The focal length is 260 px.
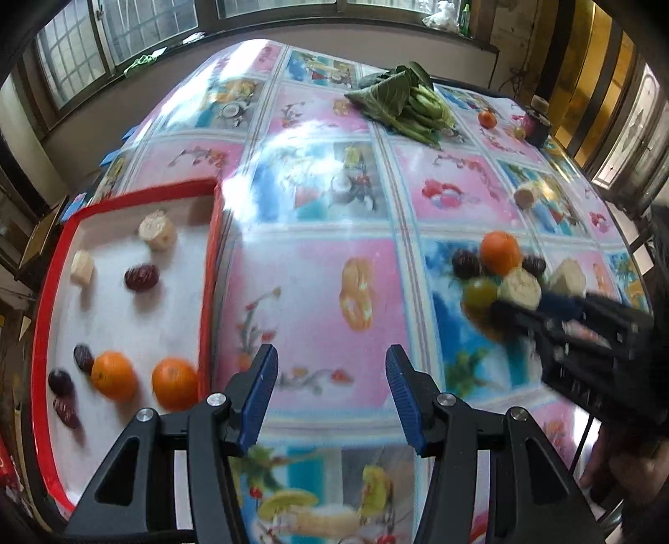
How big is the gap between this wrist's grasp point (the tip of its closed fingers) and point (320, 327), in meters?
0.04

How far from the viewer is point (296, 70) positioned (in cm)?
31.9

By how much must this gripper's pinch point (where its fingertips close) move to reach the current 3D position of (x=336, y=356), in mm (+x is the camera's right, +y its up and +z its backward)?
(3, -11, -25)

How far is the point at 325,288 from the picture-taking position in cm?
17.8

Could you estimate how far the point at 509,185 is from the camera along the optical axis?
238 mm

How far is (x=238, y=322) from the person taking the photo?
6.57 inches

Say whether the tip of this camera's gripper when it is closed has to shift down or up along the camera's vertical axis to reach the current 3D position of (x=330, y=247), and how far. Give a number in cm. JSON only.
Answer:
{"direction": "up", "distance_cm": 6.1}

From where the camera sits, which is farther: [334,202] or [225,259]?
[334,202]

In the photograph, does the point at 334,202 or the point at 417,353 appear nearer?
the point at 417,353

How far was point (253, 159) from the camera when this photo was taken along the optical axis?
9.85 inches

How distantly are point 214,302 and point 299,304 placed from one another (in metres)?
0.06

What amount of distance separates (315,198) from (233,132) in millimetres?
154

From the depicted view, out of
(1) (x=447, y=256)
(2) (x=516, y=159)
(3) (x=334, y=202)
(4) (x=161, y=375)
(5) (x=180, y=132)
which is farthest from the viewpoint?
(2) (x=516, y=159)

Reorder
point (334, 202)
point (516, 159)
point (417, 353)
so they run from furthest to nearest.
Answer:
point (516, 159), point (334, 202), point (417, 353)

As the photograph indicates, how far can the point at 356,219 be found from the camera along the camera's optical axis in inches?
8.11

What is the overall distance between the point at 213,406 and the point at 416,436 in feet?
0.21

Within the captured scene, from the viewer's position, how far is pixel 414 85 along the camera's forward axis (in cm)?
27.5

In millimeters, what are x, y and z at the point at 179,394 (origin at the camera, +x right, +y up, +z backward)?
(-83, -60, -113)

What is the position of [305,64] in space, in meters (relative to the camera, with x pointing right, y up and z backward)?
(-0.046, 0.383, -0.331)

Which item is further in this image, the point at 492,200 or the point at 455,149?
the point at 455,149

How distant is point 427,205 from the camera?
215 mm

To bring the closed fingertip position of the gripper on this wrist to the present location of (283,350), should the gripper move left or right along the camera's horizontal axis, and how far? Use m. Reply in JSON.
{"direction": "left", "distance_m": 0.031}

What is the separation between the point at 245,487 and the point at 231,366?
3.20 inches

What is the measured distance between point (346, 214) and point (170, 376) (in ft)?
0.57

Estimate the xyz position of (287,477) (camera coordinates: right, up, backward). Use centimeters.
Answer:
(-2.6, -11.5, -12.0)

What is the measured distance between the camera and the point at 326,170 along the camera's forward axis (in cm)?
23.6

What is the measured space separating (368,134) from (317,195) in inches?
4.95
